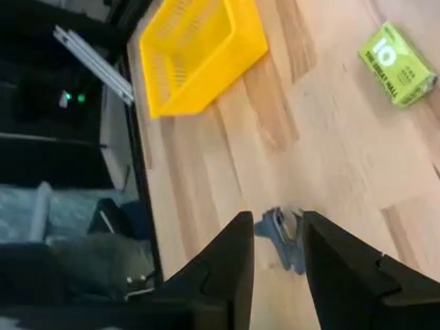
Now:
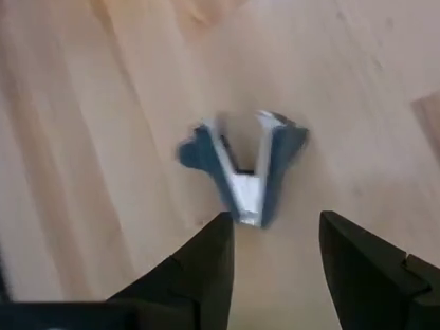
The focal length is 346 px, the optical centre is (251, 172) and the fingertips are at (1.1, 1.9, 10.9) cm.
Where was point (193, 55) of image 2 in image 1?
[269, 166]
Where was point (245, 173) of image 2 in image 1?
[292, 242]
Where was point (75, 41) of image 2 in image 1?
[209, 147]
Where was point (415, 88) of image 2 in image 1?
[383, 201]
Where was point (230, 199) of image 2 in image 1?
[283, 256]
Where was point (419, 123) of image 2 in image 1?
[385, 222]
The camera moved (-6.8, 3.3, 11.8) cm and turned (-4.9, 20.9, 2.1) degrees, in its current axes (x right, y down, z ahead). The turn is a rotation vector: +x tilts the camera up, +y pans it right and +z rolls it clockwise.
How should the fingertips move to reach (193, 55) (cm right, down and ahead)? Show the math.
In image 1: (269, 166)
Lens distortion: small
With the camera's turn undone = (269, 166) rotated by (4.9, -20.9, -2.1) degrees = (138, 137)
Parallax in y = 137 - 55 = 82 px
Pixels from centre = 137 - 172 = -35 px
Depth = (focal length * move down - pixels from centre * move ahead) / parallax = (346 * 3.3 - (-35) * 11.8) / 82 = (1141.8 - (-413)) / 82 = 1554.8 / 82 = 19.0 cm
Right of the camera = (x - centre x) * depth / focal length = (193 - 251) * 19.0 / 346 = -3.2 cm
Down from the camera = (y - centre y) * depth / focal length = (55 - 172) * 19.0 / 346 = -6.4 cm
Offset = (right, down, depth) - fingertips = (-3.2, -6.4, 19.0) - (1.1, 1.9, 10.9) = (-4.3, -8.3, 8.1) cm
Would closing now pinch that exact spot? no
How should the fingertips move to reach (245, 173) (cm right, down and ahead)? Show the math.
In image 1: (292, 242)
Lens distortion: small
With the camera's turn undone = (292, 242) rotated by (4.9, -20.9, -2.1) degrees = (166, 213)
Parallax in x = 166 - 245 = -79 px
Pixels from centre = 166 - 251 = -85 px
Depth = (focal length * move right - pixels from centre * move ahead) / parallax = (346 * (-6.8) - (-85) * 11.8) / (-79) = (-2352.8 - (-1003)) / (-79) = -1349.8 / (-79) = 17.1 cm
Right of the camera = (x - centre x) * depth / focal length = (245 - 251) * 17.1 / 346 = -0.3 cm
Down from the camera = (y - centre y) * depth / focal length = (173 - 172) * 17.1 / 346 = 0.0 cm
Offset = (right, down, depth) - fingertips = (-0.3, 0.0, 17.1) - (1.1, 1.9, 10.9) = (-1.4, -1.9, 6.2) cm
Would closing now pinch that exact spot? no
